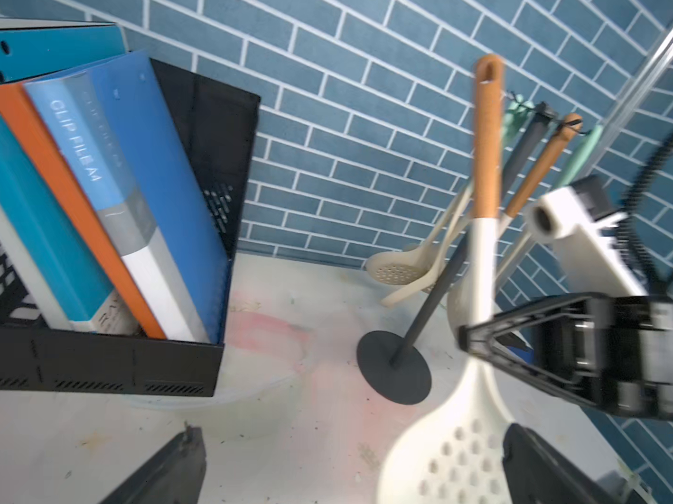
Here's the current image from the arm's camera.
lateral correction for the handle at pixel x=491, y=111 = right
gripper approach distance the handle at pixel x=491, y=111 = 0.140 meters
